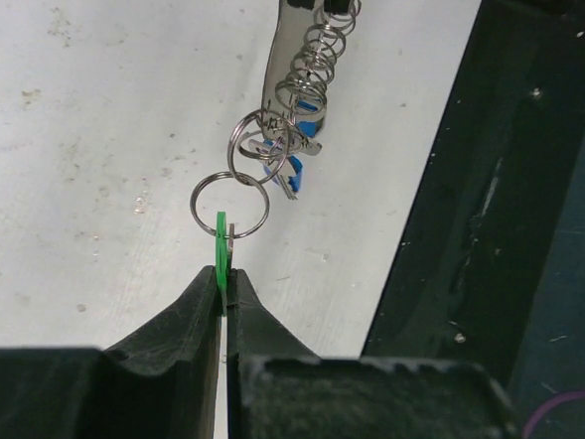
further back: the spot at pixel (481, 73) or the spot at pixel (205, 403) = the spot at pixel (481, 73)
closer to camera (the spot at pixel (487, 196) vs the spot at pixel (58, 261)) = the spot at pixel (58, 261)
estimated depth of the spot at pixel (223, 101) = 38.0 centimeters
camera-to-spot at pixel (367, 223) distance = 39.5 centimeters
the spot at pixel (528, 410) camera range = 40.7 centimeters
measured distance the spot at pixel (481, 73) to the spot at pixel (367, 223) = 18.2 centimeters
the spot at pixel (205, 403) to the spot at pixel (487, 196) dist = 38.4 centimeters
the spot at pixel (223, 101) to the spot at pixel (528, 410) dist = 38.9 centimeters
